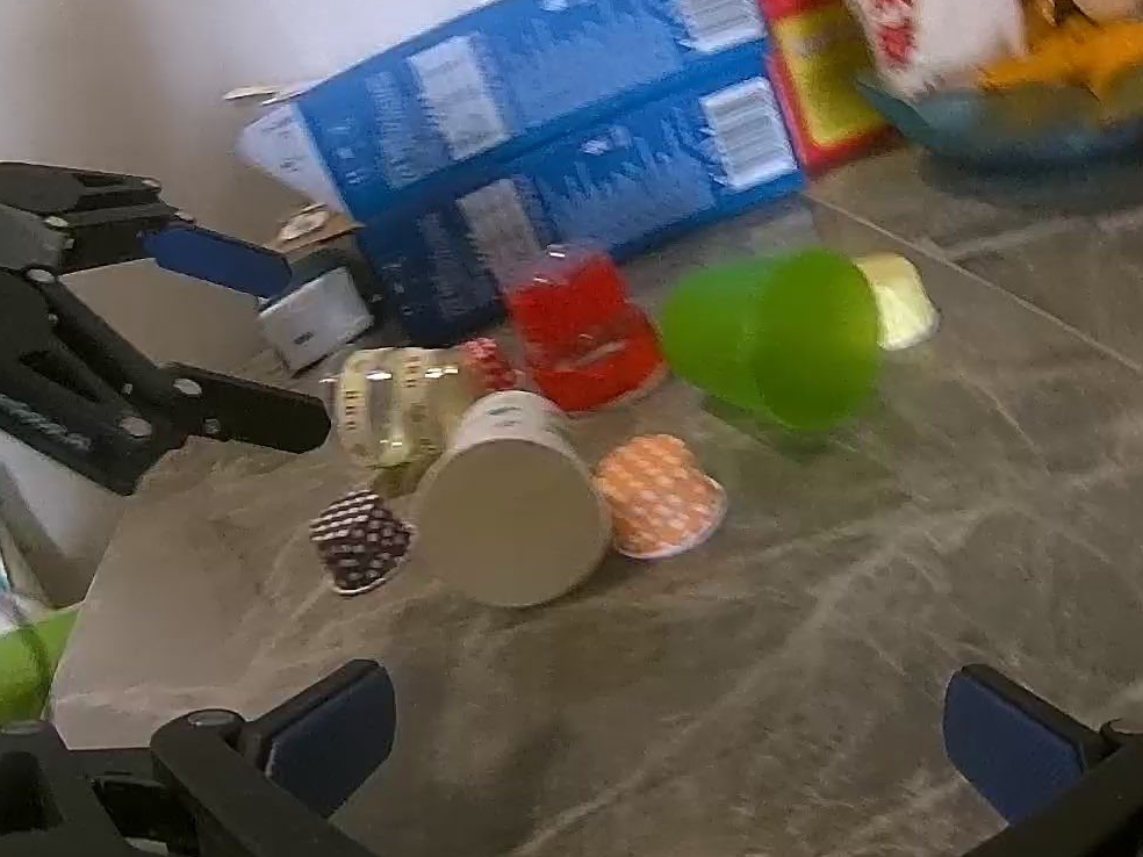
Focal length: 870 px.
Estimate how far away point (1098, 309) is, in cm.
35.4
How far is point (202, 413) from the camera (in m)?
0.21
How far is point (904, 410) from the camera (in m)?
0.35
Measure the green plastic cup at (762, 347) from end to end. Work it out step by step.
Real size ≈ 9.3 cm
Edge pixels: (670, 363), (878, 329)
Size in the image = √((878 − 670)² + (363 − 329)²) = 211 px
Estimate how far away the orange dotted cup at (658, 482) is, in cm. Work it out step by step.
Real size ≈ 4.8 cm
Edge pixels: (644, 437), (680, 553)
Size in the image = √((680 − 644)² + (553 − 437)²) = 121 px
Distance from the camera = focal length × real size / size in the image = 870 × 4.8 / 121 = 34.5 cm
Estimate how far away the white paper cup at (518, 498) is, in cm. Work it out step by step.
Real size ≈ 7.0 cm
Edge pixels: (417, 544), (586, 468)
Size in the image = √((586 − 417)² + (544 − 468)²) = 185 px
Distance from the camera = focal length × real size / size in the image = 870 × 7.0 / 185 = 32.9 cm
